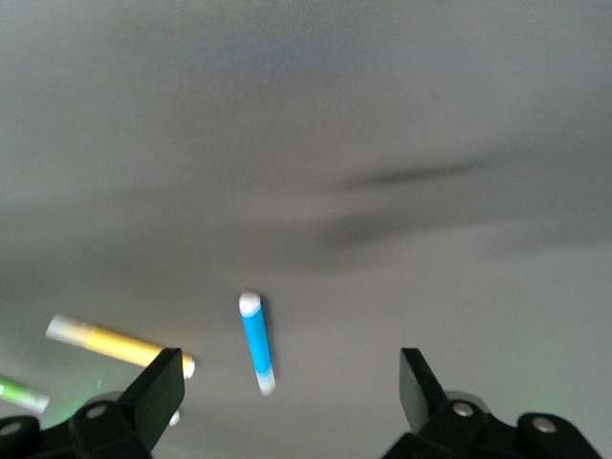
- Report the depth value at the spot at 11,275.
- 29.2 centimetres.
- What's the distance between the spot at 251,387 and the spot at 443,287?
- 23.2 centimetres.
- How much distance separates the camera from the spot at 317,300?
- 25.8 centimetres.
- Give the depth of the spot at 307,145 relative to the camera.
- 17.8 centimetres.
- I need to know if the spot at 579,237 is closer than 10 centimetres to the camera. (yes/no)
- No.
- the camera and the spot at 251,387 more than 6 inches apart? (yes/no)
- Yes.
